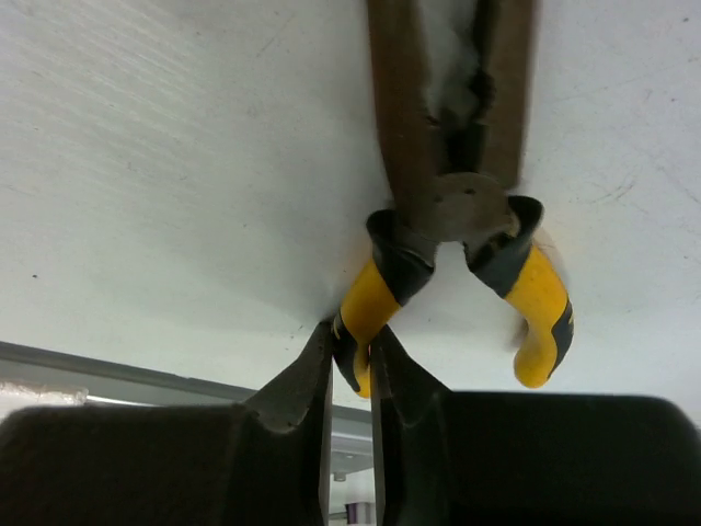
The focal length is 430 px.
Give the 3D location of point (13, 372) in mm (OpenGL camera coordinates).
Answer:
(-144, -45, -179)

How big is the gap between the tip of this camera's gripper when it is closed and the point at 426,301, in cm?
3.1

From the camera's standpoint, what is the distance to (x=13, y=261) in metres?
0.112

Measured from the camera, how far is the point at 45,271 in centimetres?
11.6

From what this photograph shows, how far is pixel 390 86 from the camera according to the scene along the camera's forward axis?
68mm

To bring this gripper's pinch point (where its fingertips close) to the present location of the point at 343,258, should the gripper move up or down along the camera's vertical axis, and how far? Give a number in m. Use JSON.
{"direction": "up", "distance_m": 0.025}

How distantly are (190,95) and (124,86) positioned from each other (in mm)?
10

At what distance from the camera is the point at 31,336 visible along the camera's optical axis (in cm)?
15.1

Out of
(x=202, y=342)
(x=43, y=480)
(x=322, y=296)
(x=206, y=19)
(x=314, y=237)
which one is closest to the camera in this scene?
(x=43, y=480)

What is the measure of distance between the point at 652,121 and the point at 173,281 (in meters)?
0.118

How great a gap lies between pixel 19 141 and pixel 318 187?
57 millimetres

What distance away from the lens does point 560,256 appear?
11.3cm

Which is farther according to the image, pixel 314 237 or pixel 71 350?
pixel 71 350

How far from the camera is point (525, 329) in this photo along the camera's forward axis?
15.1 centimetres

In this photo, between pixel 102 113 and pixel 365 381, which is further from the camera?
pixel 365 381

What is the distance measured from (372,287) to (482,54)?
5.8 cm

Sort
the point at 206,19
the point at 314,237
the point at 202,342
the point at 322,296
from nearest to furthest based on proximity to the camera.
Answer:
the point at 206,19, the point at 314,237, the point at 322,296, the point at 202,342

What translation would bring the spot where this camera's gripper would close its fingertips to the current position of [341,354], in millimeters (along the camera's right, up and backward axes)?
(-3, -4, 17)

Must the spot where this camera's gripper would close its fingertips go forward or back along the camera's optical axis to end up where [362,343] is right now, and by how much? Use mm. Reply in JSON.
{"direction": "back", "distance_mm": 24}

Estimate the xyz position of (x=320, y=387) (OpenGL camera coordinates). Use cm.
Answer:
(-0.7, -2.5, -9.0)

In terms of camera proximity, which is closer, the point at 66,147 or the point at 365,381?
the point at 66,147

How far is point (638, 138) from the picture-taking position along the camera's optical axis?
8.1 cm

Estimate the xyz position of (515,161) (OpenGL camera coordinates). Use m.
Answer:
(0.030, 0.019, -0.080)

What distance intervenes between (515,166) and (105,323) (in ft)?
0.444

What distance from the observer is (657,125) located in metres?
0.079

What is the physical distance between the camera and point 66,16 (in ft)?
0.201

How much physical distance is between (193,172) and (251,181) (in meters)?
0.012
